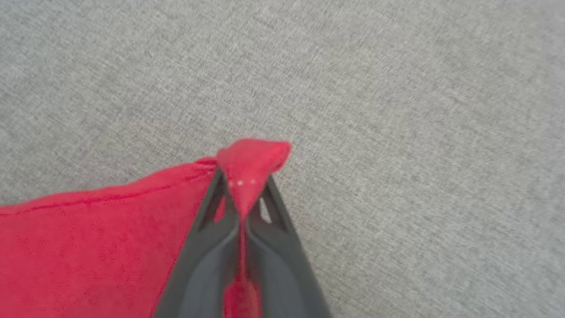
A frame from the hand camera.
Q: Which is further off, point (84, 288) or point (379, 178)?
A: point (379, 178)
Q: How much farther than point (12, 139) is point (377, 5) from the camera in inches?
A: 1.4
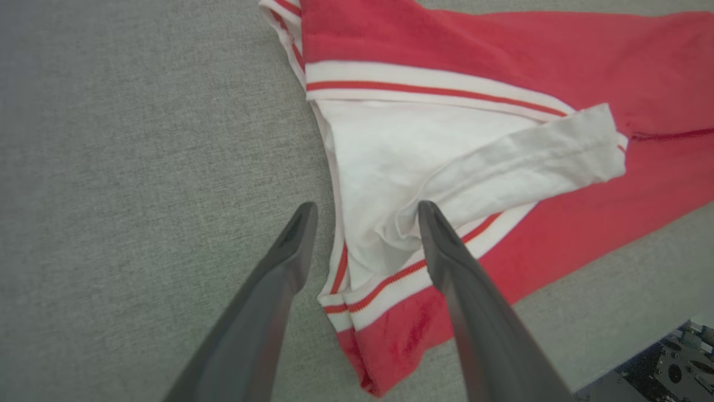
Q: Which is further off, point (601, 327) or the white sleeve @ (424, 151)?
A: point (601, 327)
Q: How much farther than point (366, 348) is point (257, 158) from the camera in inches?
A: 0.8
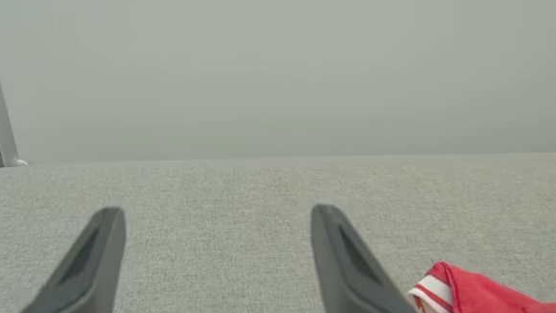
Q: Which is further off, point (503, 190) or point (170, 44)?
A: point (170, 44)
